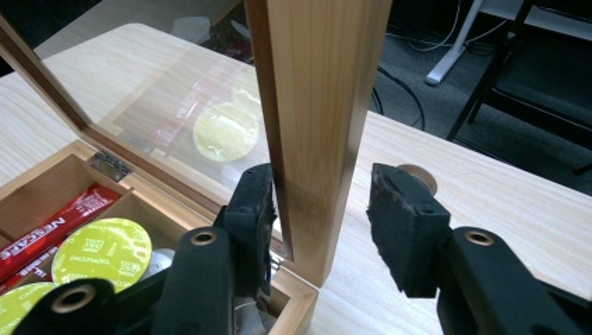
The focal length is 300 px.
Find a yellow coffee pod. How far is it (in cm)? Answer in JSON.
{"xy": [105, 250], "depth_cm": 18.8}
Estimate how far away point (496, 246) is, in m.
0.065
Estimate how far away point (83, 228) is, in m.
0.194
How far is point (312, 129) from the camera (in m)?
0.070
